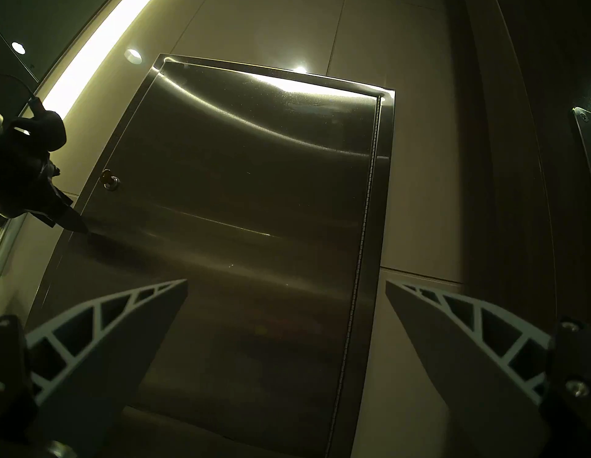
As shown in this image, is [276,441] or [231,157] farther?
[231,157]

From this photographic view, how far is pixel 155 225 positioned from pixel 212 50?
36.4cm

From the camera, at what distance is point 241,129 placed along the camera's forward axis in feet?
1.50

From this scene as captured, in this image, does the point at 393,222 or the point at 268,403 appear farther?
the point at 393,222

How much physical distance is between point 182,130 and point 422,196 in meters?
0.39

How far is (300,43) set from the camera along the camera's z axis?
0.53 metres

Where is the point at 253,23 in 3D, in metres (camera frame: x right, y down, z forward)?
(-0.085, -0.420, 0.554)

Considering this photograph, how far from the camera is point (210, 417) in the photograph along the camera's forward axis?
1.079 feet

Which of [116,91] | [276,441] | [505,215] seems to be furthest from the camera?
[116,91]

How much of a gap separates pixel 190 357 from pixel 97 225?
22.9 cm

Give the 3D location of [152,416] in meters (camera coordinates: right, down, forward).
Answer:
(-0.166, 0.224, 0.327)

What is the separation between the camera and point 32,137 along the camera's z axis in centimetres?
26.8

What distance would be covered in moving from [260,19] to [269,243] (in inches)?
19.02

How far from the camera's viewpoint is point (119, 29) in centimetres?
53.0

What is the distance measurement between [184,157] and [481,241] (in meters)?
0.45

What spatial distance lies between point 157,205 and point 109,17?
43.4 cm

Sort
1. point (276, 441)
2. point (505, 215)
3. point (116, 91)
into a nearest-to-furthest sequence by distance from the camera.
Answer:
1. point (276, 441)
2. point (505, 215)
3. point (116, 91)

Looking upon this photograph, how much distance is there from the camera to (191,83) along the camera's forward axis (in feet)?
1.62

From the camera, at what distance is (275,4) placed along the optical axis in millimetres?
579

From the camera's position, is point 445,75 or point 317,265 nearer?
point 317,265

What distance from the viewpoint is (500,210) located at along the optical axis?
41.6cm

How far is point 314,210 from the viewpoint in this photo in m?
0.41

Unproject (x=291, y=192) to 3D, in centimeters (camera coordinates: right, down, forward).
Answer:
(-0.6, -5.1, 42.2)
